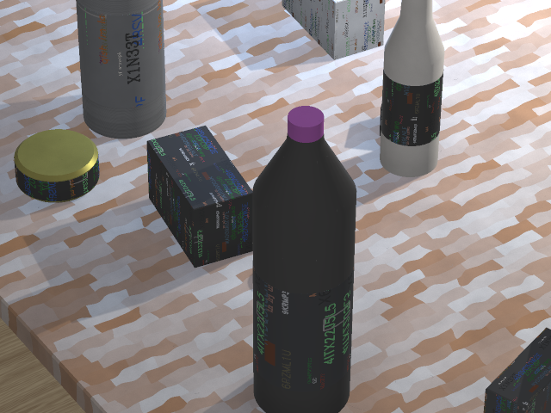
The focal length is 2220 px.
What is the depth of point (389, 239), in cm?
219.0
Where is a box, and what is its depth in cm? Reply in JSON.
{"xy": [201, 195], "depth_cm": 212.5}
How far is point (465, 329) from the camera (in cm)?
208.7
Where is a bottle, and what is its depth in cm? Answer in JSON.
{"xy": [303, 273], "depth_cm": 187.7}
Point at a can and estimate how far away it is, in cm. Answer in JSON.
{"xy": [57, 165], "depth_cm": 222.4}
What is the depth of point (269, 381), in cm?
197.2
